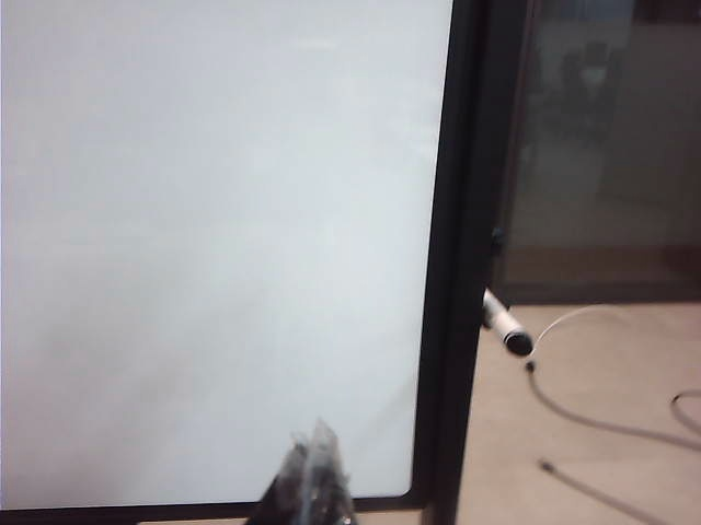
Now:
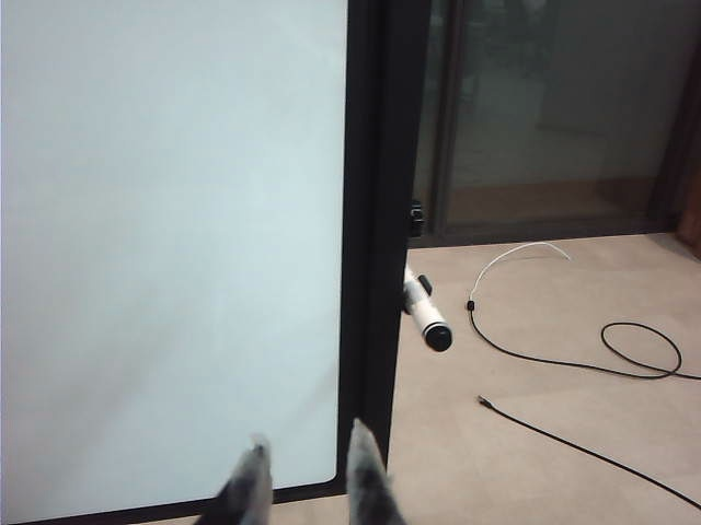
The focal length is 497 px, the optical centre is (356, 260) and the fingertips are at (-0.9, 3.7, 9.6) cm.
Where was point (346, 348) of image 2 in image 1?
[426, 359]
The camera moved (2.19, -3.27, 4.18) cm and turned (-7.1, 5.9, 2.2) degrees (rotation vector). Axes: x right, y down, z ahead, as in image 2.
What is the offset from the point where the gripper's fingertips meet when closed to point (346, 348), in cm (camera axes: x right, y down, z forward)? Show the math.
Same point in image 1: (426, 359)
Lens distortion: small
Corrected for the turn = (426, 359) rotated by (7.1, -5.9, -2.2) degrees = (376, 294)
Disparity in y = 294 - 348 = -54 px
Pixels from centre = 294 - 260 = 34 px
Depth = (focal length * move down - pixels from centre * move ahead) / disparity = (497 * (-3.27) - 34 * 4.18) / (-54) = (-1625.19 - 142.12) / (-54) = -1767.31 / (-54) = 32.7 cm
Right of the camera = (x - centre x) * depth / focal length = (346 - 356) * 32.7 / 497 = -0.7 cm
Down from the camera = (y - centre y) * depth / focal length = (348 - 260) * 32.7 / 497 = 5.8 cm
From the fingertips = (right, down, depth) - fingertips = (-0.7, 5.8, 32.7) - (-0.9, 3.7, 9.6) = (0.2, 2.1, 23.1) cm
Between the fingers? no
